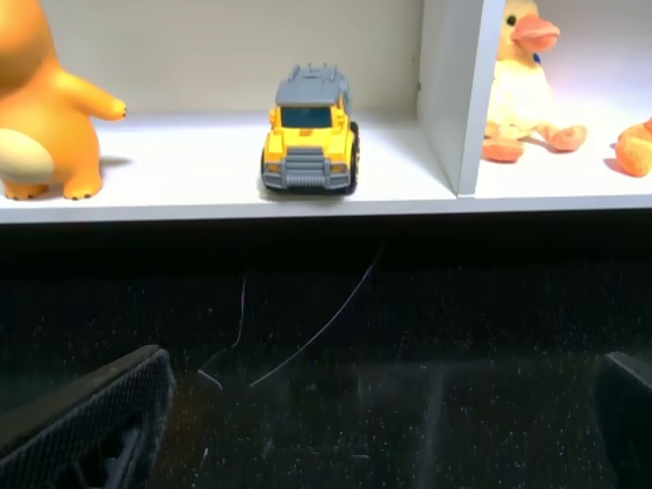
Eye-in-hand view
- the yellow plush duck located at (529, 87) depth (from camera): 33 centimeters
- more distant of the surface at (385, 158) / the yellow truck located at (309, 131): the surface at (385, 158)
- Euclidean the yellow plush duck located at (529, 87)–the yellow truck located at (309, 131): 18 centimeters
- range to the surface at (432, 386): 28 centimeters
